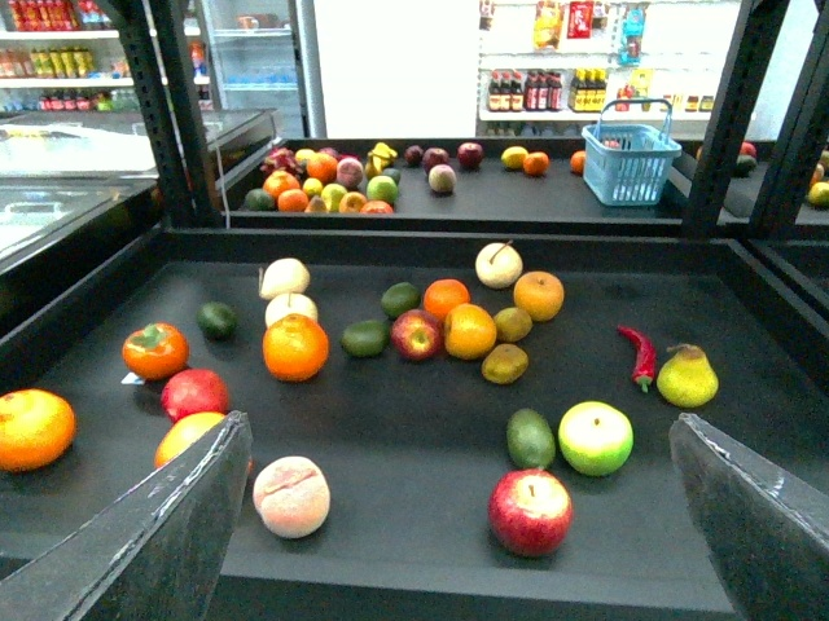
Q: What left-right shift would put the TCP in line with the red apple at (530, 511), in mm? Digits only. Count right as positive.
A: 101
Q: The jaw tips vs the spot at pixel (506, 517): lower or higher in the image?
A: higher
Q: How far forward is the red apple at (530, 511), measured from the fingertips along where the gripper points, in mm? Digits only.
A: 255
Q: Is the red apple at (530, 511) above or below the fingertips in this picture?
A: below
